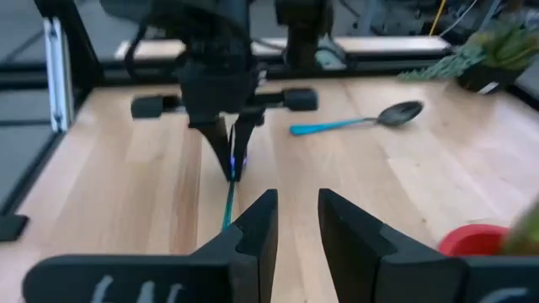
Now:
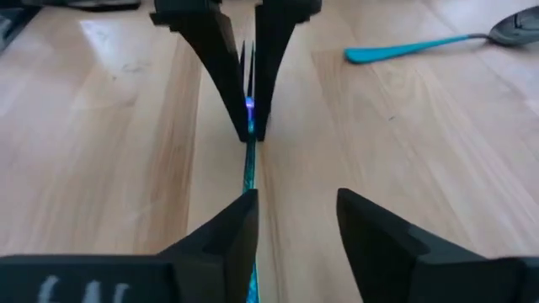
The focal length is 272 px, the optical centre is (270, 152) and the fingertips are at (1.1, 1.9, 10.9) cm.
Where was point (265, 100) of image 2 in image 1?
[240, 158]
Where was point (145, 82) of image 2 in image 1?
[168, 145]
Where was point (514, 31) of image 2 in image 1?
[391, 117]
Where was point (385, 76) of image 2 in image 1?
[312, 143]
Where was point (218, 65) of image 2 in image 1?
[216, 144]
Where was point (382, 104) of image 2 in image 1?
[308, 161]
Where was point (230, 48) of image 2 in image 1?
[223, 134]
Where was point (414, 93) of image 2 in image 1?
[327, 154]
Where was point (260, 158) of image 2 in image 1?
[237, 192]
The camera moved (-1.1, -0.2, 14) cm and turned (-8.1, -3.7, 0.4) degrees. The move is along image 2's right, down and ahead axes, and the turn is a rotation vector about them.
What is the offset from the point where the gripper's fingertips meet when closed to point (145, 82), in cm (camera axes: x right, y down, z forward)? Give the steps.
Same point in image 1: (168, 145)
Lens distortion: small
Corrected for the turn = (168, 145) rotated by (8.1, 3.7, -0.4) degrees = (186, 107)
Shift in x = 186 - 145 = 41 px
Pixels from centre = 186 - 270 = -84 px
Depth = (focal length · move right - pixels from centre · move ahead) / shift = (272 · (-1.1) - (-84) · 14) / 41 = (-299.2 - (-1176)) / 41 = 876.8 / 41 = 21.4 cm
Right of the camera = (x - centre x) · depth / focal length = (145 - 270) · 21.4 / 272 = -9.8 cm
Down from the camera = (y - centre y) · depth / focal length = (82 - 152) · 21.4 / 272 = -5.5 cm
From the fingertips = (right, down, depth) - fingertips = (-9.8, -5.5, 21.4) - (1.1, 1.9, 10.9) = (-10.9, -7.4, 10.5) cm
Is that point where the fingertips would close? no
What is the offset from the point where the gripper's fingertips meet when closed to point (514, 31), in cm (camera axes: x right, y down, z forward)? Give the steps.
Same point in image 1: (391, 117)
Lens distortion: small
Corrected for the turn = (391, 117) rotated by (8.1, 3.7, -0.4) degrees = (416, 74)
Shift in x = 416 - 514 = -98 px
Pixels from centre = 416 - 270 = 146 px
Depth = (focal length · move right - pixels from centre · move ahead) / shift = (272 · (-1.1) - 146 · 14) / (-98) = (-299.2 - 2044) / (-98) = -2343.2 / (-98) = 23.9 cm
Right of the camera ≈ 21.7 cm
Down from the camera ≈ -10.7 cm
From the fingertips = (right, down, depth) - fingertips = (21.7, -10.7, 23.9) - (1.1, 1.9, 10.9) = (20.6, -12.6, 13.0) cm
Is that point where the fingertips would close? no
